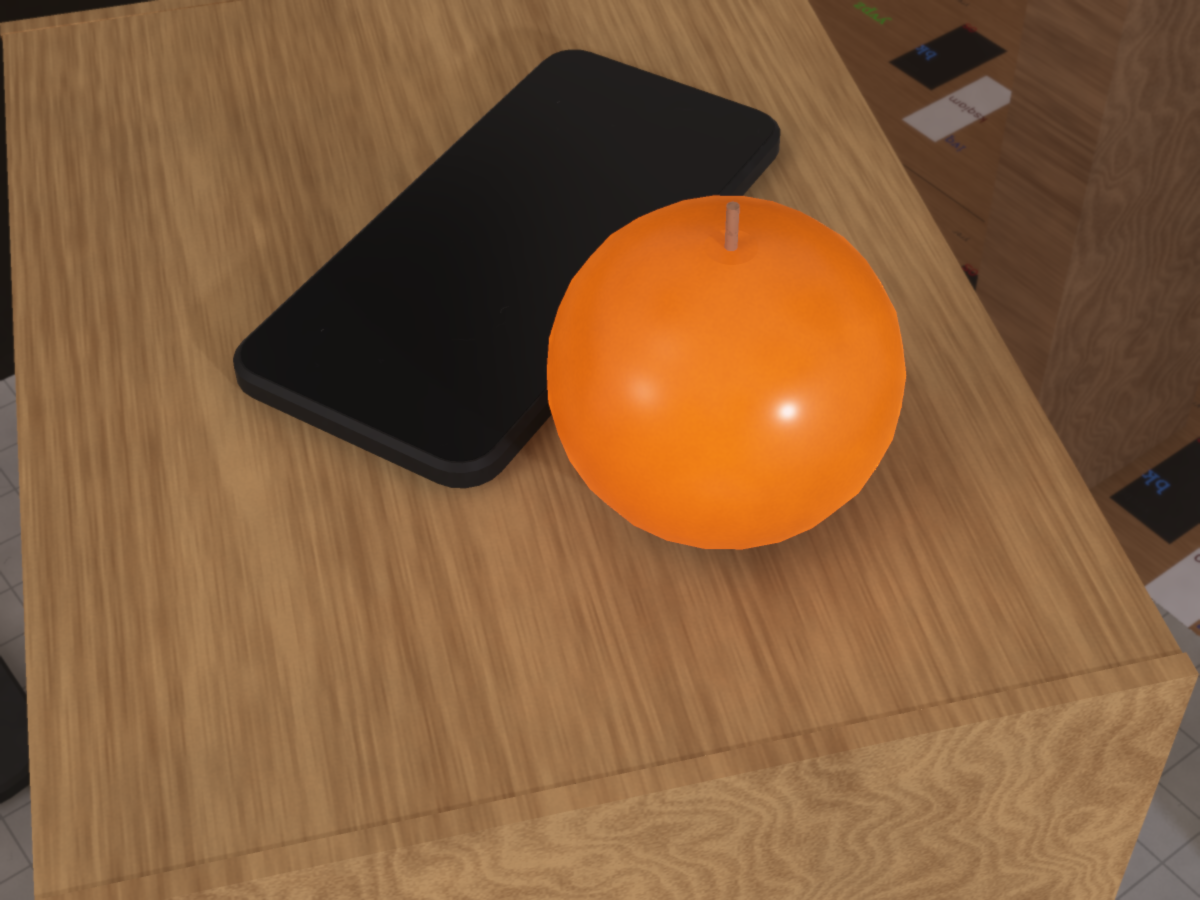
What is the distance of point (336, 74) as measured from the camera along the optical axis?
0.513 metres

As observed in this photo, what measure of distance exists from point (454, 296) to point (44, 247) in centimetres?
11.0

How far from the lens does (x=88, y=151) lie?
49.1cm

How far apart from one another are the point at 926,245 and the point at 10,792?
452 millimetres

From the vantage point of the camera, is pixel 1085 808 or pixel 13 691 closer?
pixel 1085 808

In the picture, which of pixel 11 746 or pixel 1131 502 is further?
pixel 1131 502

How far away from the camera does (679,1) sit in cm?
53.5

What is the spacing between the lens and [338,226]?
0.468 metres

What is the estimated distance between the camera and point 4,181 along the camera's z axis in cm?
65.4

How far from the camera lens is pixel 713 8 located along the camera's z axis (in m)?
0.533

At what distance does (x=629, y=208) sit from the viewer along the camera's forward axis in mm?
458

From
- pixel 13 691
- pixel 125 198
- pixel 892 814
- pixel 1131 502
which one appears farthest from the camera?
pixel 1131 502

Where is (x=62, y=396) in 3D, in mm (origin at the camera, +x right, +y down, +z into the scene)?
(-125, -12, 428)

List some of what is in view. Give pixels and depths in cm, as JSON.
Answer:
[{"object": "phone", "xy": [492, 264], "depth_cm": 44.5}]

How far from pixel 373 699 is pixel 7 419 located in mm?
563

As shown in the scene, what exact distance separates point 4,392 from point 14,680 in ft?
0.602

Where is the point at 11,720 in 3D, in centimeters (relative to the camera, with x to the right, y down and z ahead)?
(-23.8, 10.9, 74.4)

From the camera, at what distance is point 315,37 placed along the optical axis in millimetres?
526
